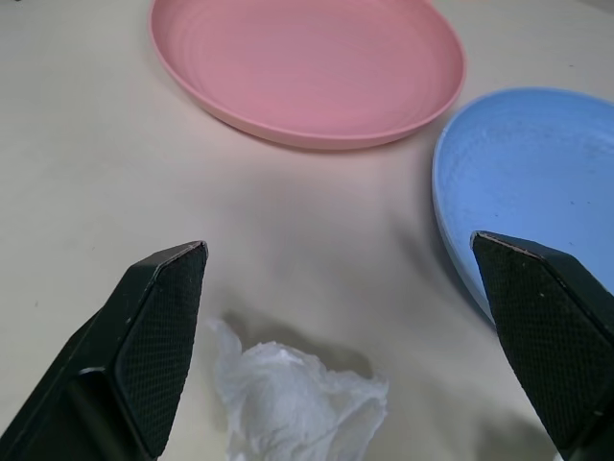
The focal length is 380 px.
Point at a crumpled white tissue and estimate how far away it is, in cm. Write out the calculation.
Pixel: (298, 404)
Edge pixels: (217, 390), (388, 390)
Size in pixels = 388 − 217 = 171 px
Physical size ≈ 5.6 cm
Distance = focal length × physical size / size in pixels = 380 × 5.6 / 171 = 12.4 cm
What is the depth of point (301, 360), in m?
0.125
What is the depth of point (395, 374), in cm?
14.7
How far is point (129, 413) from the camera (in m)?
0.061
